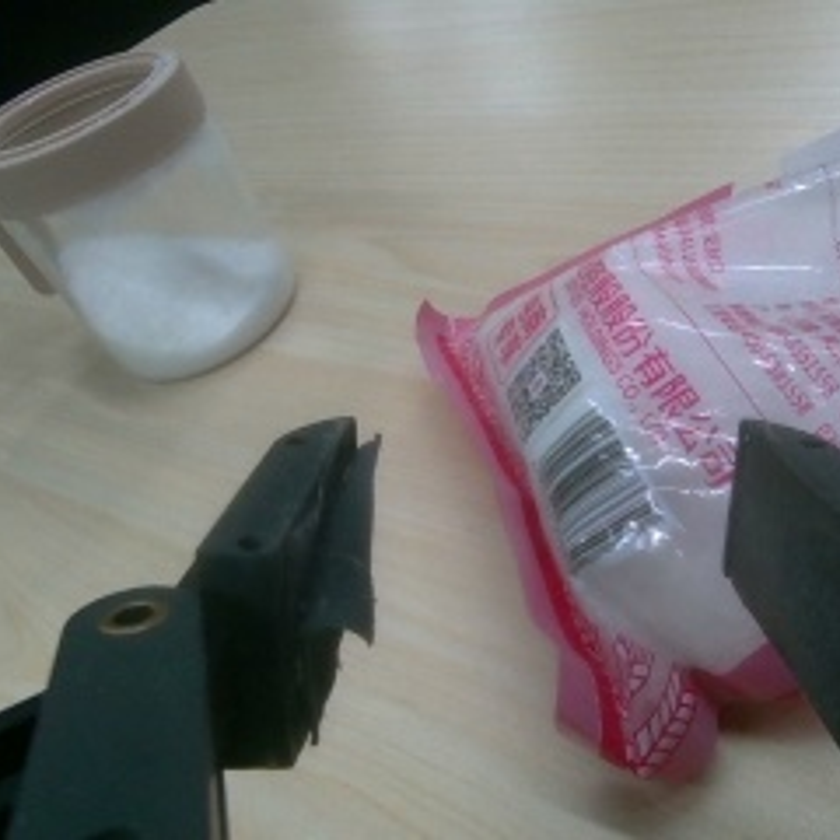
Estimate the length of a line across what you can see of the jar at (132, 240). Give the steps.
Physical span ≈ 11.7 cm
Endpoints: (46, 82), (205, 373)
Span in pixels = √((205 - 46)² + (373 - 82)²) = 332 px
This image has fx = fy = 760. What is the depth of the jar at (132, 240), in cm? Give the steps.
Depth = focal length · physical span / span in pixels = 760 · 11.7 / 332 = 26.8 cm
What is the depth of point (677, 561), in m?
0.138
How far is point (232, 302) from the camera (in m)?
0.276
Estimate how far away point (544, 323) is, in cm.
17.8
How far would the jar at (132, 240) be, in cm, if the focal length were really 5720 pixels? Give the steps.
Depth = focal length · physical span / span in pixels = 5720 · 11.7 / 332 = 201.6 cm
